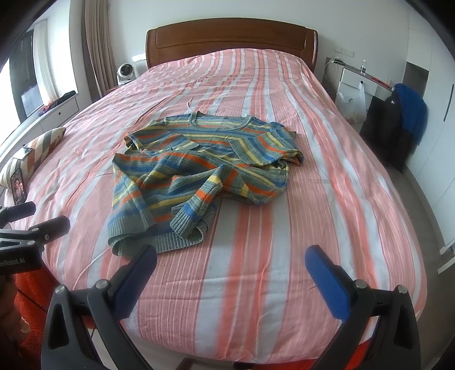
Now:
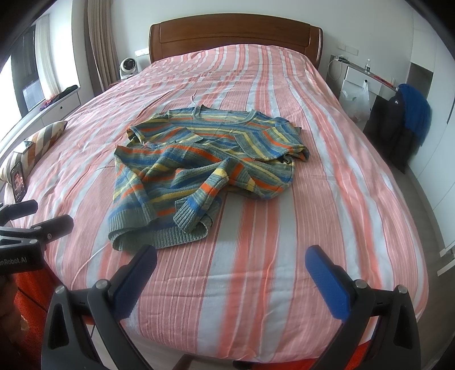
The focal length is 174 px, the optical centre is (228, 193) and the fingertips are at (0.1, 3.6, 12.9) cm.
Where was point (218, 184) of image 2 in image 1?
[213, 190]
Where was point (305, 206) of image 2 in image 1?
[299, 210]
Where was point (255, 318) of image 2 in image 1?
[250, 320]
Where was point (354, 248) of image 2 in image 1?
[349, 251]
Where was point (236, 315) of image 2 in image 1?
[232, 317]
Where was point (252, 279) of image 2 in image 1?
[247, 281]
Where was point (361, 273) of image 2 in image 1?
[357, 275]
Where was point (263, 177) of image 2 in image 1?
[257, 182]
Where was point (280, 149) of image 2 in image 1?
[274, 154]
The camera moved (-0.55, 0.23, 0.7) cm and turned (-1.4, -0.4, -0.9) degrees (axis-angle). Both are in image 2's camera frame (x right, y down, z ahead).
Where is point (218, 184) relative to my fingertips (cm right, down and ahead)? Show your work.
Match in image 1: (213, 190)
Lens distortion: small
Corrected for the turn = (213, 190) rotated by (1.4, 0.4, 0.9) degrees = (214, 186)
Disparity in x = 214 - 218 = -4 px, too small to triangulate
Depth by eye ≈ 20.2 cm
Right of the camera = (x - centre x) · depth / focal length = (218 - 228) · 20.2 / 174 = -1.2 cm
Down from the camera = (y - centre y) · depth / focal length = (184 - 193) · 20.2 / 174 = -1.0 cm
Offset = (right, down, depth) - fingertips = (-1.2, -1.0, 20.2) - (0.1, 3.6, 12.9) = (-1.3, -4.6, 7.3) cm
Between the fingers? no
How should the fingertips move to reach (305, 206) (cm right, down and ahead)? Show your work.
Match in image 1: (299, 210)
Lens distortion: small
Corrected for the turn = (299, 210) rotated by (1.4, 0.4, 0.9) degrees = (300, 207)
Disparity in x = 300 - 305 = -5 px, too small to triangulate
Depth by eye ≈ 24.4 cm
Right of the camera ≈ 11.7 cm
Down from the camera ≈ 2.0 cm
Offset = (right, down, depth) - fingertips = (11.7, 2.0, 24.4) - (0.1, 3.6, 12.9) = (11.6, -1.6, 11.5) cm
Between the fingers? no
